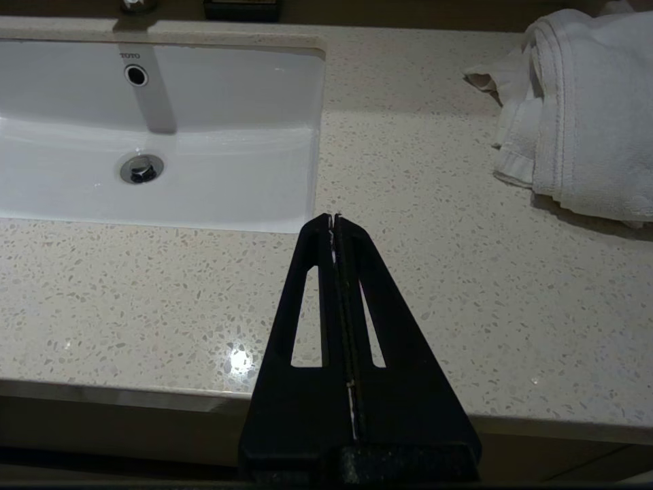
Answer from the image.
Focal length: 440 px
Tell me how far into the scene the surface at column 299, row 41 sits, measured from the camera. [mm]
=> 496mm.
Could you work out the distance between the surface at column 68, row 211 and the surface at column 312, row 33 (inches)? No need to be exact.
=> 14in.
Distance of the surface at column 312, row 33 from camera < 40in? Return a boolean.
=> True
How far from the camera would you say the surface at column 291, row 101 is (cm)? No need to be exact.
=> 55cm.
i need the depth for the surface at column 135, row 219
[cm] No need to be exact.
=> 50cm.
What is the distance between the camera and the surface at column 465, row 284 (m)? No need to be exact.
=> 0.27m.
